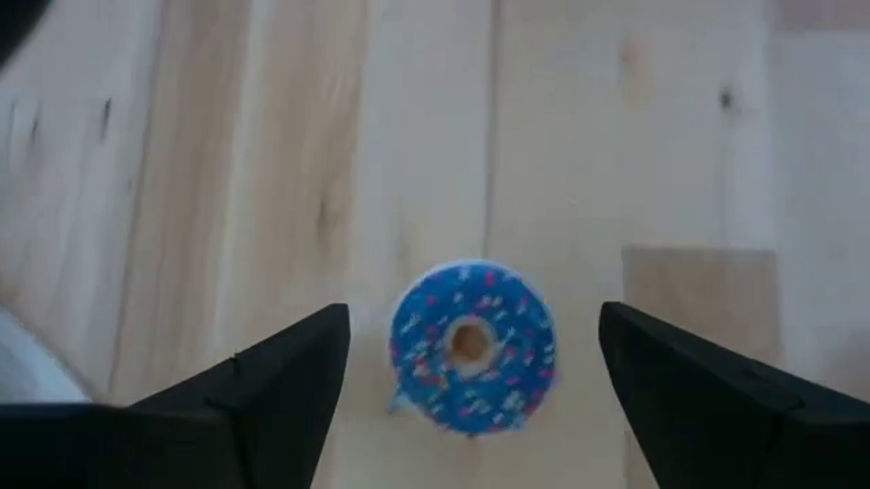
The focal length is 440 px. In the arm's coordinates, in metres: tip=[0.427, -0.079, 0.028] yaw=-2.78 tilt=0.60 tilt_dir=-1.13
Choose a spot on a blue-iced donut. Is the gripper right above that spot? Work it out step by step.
Blue-iced donut: pixel (479, 394)
Spot straight below the gripper: (477, 330)
Gap right in the image ≈ 0.000 m
Gap up in the image ≈ -0.016 m
Image right, in the arm's axes = (cos(yaw), sin(yaw)) = (cos(-2.78), sin(-2.78)) = (-0.935, -0.354)
Image up, in the arm's axes = (-sin(yaw), cos(yaw)) = (0.354, -0.935)
Move = gap right · image right + gap up · image up = 0.000 · (-0.935, -0.354) + (-0.016) · (0.354, -0.935) = (-0.006, 0.015) m
New position = tip + move = (0.427, -0.079) + (-0.006, 0.015) = (0.421, -0.064) m
Length of the move = √((-0.006)² + 0.015²) = 0.016 m
Lined up (within 0.02 m)? 0.016 < 0.02, so yes
